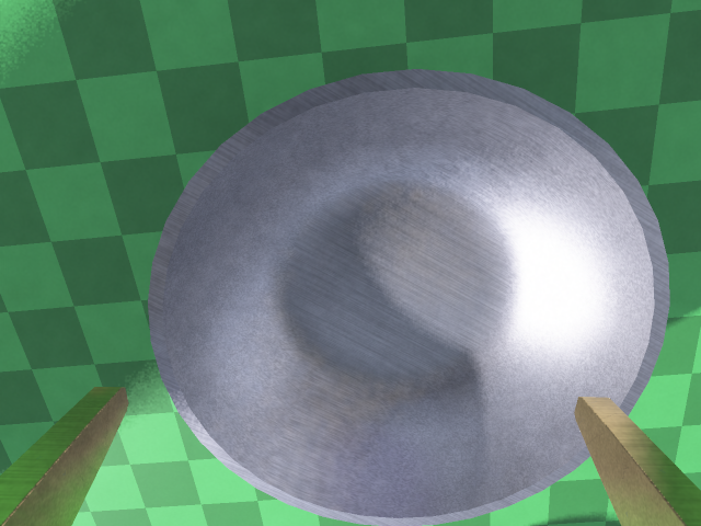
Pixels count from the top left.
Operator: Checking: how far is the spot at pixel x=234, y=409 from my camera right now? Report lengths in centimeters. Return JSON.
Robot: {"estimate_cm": 12.2}
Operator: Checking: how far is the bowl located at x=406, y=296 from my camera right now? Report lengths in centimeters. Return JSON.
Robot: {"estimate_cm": 12.9}
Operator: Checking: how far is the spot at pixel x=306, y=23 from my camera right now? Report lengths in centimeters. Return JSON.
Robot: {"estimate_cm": 10.9}
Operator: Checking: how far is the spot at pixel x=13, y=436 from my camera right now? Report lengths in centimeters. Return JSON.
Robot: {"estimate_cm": 15.5}
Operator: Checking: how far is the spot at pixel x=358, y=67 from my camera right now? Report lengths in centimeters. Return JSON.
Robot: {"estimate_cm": 11.2}
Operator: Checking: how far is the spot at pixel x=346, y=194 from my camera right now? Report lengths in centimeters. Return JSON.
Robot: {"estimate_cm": 11.9}
